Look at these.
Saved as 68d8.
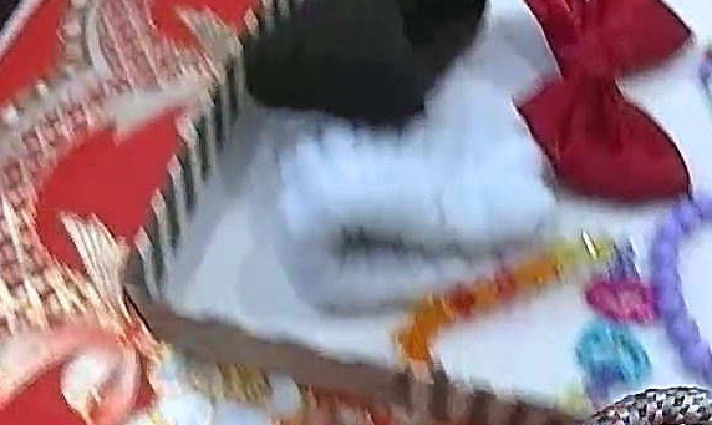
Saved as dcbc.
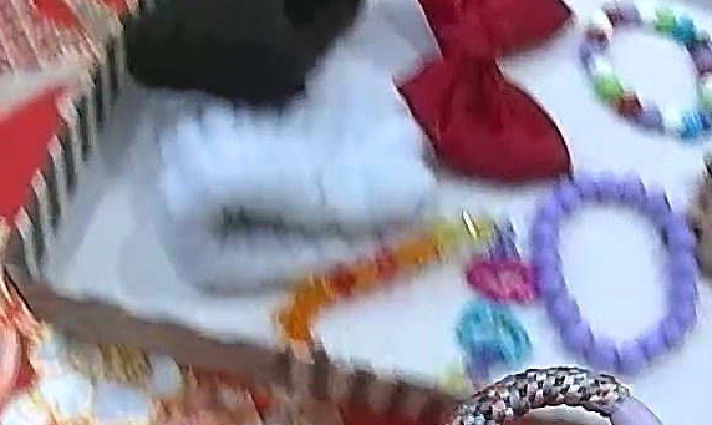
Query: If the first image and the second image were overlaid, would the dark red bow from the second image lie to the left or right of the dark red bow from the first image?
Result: Left.
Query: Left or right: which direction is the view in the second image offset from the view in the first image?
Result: Right.
